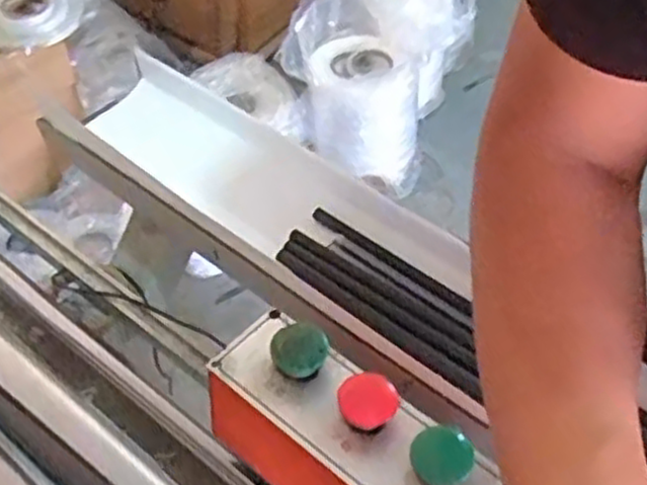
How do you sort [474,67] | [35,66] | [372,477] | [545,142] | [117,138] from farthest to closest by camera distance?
[474,67]
[35,66]
[117,138]
[372,477]
[545,142]

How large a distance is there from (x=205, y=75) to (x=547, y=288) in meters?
1.55

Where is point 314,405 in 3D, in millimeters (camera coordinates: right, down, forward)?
(-6, 110, 517)

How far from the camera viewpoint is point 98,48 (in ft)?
5.99

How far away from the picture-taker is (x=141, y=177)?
69.9cm

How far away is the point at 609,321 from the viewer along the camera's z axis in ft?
1.16

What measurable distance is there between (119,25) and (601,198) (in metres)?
1.71

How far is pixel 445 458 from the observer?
1.629 ft

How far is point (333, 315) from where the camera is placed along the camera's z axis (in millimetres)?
639

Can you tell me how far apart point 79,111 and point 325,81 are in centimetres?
54.6

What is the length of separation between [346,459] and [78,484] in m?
0.17

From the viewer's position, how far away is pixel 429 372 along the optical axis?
59.1 centimetres

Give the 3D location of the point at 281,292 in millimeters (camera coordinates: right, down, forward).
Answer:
(-36, 44, 678)

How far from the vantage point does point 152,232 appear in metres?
0.87

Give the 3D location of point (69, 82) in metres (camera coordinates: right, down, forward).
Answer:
(-0.541, -0.340, 1.664)

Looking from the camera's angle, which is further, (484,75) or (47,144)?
(484,75)

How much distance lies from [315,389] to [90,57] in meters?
1.42

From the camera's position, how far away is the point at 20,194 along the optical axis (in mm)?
1727

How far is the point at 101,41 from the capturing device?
72.12 inches

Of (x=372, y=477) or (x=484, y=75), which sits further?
(x=484, y=75)

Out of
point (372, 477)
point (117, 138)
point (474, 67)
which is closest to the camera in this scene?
point (372, 477)

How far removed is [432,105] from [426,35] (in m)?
0.28

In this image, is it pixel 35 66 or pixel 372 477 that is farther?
pixel 35 66
